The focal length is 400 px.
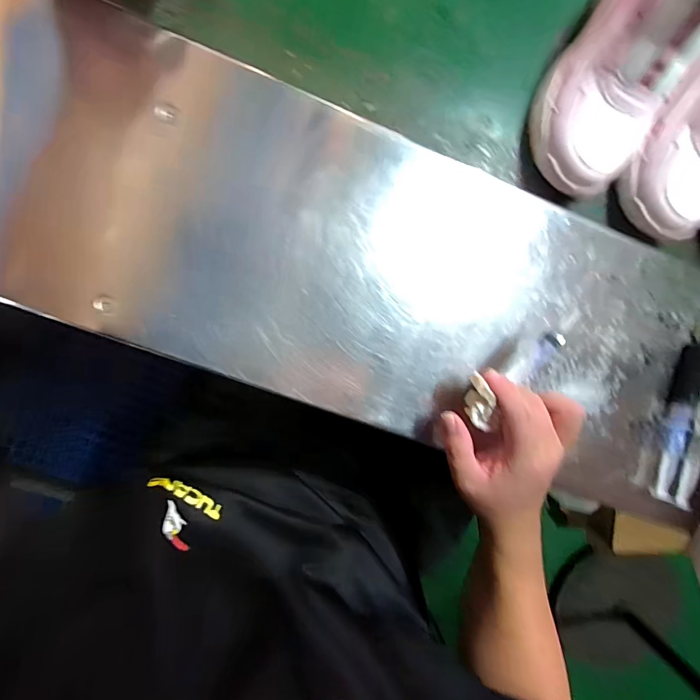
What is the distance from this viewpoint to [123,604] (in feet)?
0.661

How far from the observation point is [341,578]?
31.9 cm

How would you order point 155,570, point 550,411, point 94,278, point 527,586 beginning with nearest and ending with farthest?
point 155,570 → point 550,411 → point 527,586 → point 94,278

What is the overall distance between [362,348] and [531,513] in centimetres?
22.7

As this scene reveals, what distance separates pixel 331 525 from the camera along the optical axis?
0.335 meters

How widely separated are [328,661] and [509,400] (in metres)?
0.217

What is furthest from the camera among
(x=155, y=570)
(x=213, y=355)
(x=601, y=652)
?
(x=601, y=652)

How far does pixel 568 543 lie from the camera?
4.184 ft

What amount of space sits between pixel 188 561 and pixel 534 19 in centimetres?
52.6

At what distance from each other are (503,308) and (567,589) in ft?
4.796

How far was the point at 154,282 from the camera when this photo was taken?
42.4 centimetres

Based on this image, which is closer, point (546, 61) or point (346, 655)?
point (346, 655)

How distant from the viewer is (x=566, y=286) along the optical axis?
0.358 m

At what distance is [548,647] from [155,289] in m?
0.506

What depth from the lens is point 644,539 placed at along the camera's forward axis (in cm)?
101.8

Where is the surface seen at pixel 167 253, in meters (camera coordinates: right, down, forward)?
(-0.195, -0.103, 0.426)

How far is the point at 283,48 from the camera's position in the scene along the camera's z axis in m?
0.342

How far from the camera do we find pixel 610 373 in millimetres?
369

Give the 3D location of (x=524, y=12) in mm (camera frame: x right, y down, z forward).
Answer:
(158, -307, 362)

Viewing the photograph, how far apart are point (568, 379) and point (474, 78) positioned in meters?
0.285

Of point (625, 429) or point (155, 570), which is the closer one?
point (155, 570)

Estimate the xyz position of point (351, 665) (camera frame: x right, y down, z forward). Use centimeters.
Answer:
(0.1, 20.8, 26.2)

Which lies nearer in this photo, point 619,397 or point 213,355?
point 619,397
